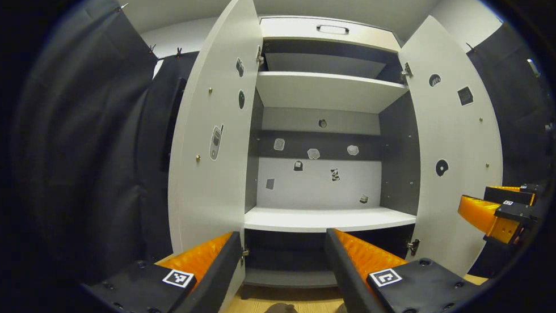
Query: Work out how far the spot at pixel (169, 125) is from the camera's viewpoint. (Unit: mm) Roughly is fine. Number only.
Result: 978
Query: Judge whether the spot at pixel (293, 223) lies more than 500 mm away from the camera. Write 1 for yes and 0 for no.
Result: 0
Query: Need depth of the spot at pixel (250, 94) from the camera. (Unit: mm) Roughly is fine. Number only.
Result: 447
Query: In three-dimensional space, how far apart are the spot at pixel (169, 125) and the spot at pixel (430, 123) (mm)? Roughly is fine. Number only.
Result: 1261
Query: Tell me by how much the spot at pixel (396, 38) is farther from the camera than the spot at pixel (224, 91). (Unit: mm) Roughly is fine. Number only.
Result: 194
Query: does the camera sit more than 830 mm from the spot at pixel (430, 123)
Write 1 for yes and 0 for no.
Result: 0
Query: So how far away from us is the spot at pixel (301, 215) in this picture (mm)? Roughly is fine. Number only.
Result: 540
